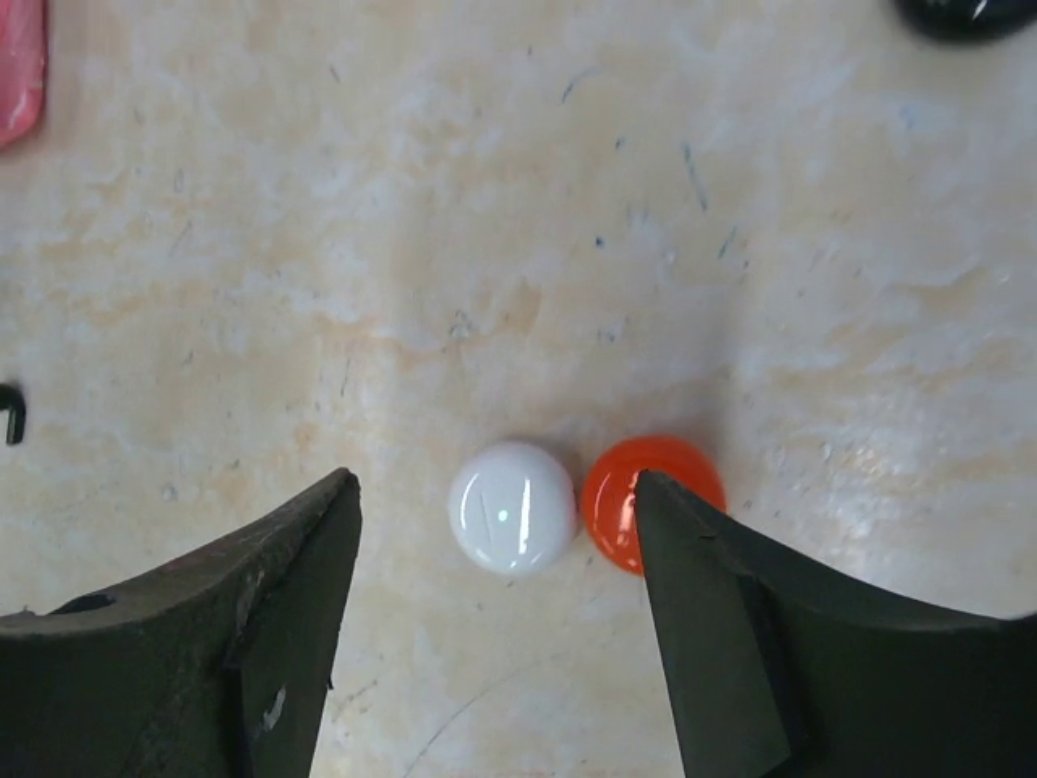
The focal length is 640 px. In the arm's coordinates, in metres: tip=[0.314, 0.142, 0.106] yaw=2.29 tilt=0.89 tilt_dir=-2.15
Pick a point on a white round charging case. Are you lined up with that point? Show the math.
White round charging case: pixel (512, 508)
Spot straight below the gripper: (584, 442)
Error right in the image ≈ -0.021 m
Error up in the image ≈ -0.023 m
Image right, in the arm's axes = (cos(yaw), sin(yaw)) = (cos(2.29), sin(2.29)) = (-0.659, 0.752)
Image up, in the arm's axes = (-sin(yaw), cos(yaw)) = (-0.752, -0.659)
Move = error right × image right + error up × image up = -0.021 × (-0.659, 0.752) + (-0.023) × (-0.752, -0.659) = (0.031, -0.001) m
Goal = tip + move = (0.314, 0.142) + (0.031, -0.001) = (0.345, 0.141) m
Length of the move = √(0.031² + (-0.001)²) = 0.031 m
Lined up (within 0.02 m)? 0.031 ≥ 0.02, so no
